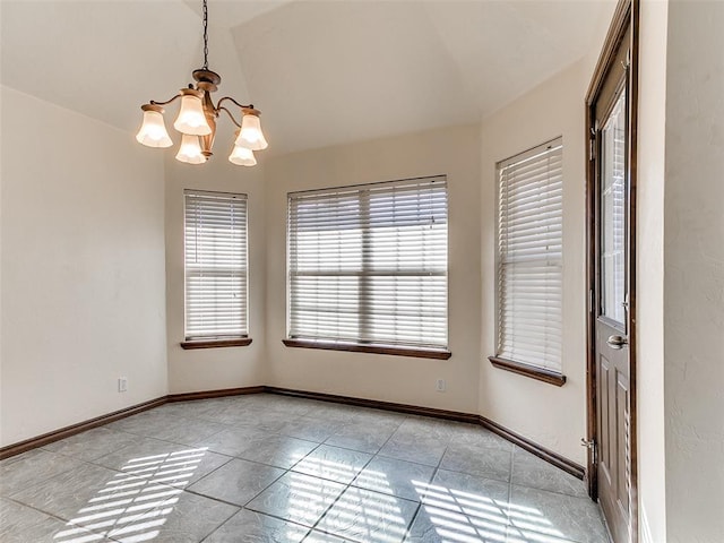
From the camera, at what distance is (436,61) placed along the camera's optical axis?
2719 millimetres

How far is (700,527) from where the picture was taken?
3.00ft

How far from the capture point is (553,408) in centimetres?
235

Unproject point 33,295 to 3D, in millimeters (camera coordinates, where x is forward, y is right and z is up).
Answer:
(2617, -2400, -178)

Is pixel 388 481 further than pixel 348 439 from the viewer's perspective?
No

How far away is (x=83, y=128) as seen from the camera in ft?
9.59

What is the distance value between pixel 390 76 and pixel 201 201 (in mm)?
2209

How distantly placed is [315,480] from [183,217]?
275 centimetres

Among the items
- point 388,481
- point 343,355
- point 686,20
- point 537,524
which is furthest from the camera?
point 343,355

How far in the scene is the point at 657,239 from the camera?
39.6 inches

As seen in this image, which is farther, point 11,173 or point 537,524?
point 11,173

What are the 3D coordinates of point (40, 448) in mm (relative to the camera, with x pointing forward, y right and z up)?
(2588, -2324, -1278)

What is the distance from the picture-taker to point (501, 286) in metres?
2.83

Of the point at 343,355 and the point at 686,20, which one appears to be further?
the point at 343,355

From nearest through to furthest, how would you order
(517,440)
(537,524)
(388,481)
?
1. (537,524)
2. (388,481)
3. (517,440)

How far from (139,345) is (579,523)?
11.7ft

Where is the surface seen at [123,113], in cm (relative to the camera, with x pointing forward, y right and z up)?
(306, -203, 135)

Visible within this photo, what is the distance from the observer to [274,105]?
3.34 meters

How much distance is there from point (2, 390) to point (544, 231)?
390 cm

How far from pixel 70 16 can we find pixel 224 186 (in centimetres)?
164

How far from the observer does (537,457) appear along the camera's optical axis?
7.95 feet

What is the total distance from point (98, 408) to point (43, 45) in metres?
2.75

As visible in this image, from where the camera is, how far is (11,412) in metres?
2.51
